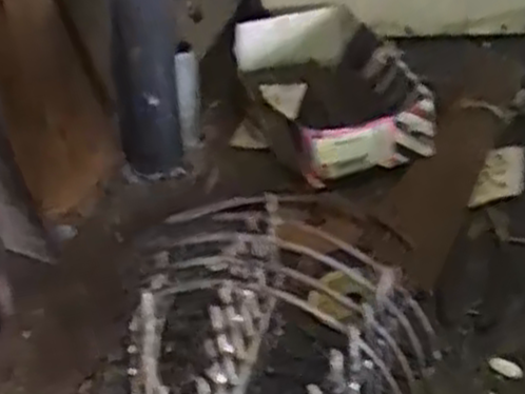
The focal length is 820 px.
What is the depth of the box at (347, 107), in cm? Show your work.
Edge pixels: (252, 123), (422, 79)
Actual size ≈ 17.8 cm
Size in the image = √((422 - 252)² + (123 - 79)²) = 176 px
Distance = focal length × actual size / size in the image = 820 × 17.8 / 176 = 82.9 cm
